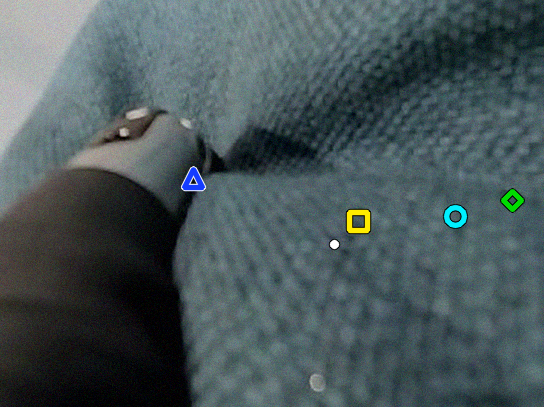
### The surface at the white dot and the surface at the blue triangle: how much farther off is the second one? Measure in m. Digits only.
0.024

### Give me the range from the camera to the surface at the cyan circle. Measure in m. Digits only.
0.064

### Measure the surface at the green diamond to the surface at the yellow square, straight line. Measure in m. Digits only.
0.020

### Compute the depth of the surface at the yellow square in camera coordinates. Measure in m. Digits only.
0.068

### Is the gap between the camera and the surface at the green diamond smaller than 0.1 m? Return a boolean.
true

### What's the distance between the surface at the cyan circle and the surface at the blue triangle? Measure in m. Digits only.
0.049

